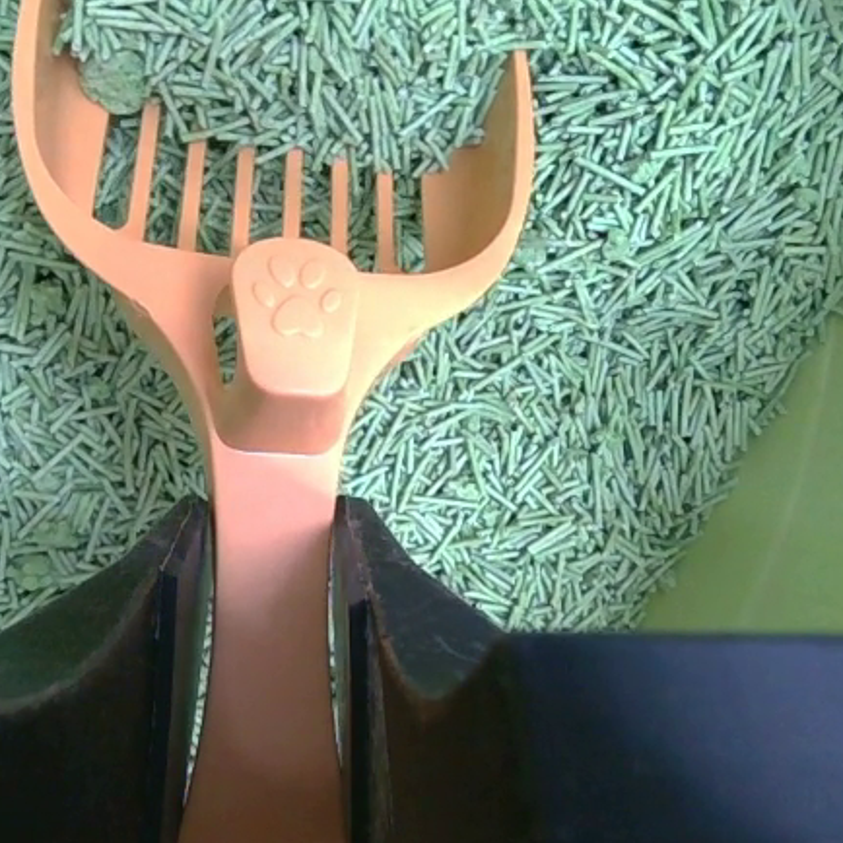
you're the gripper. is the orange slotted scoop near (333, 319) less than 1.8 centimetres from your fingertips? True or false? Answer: False.
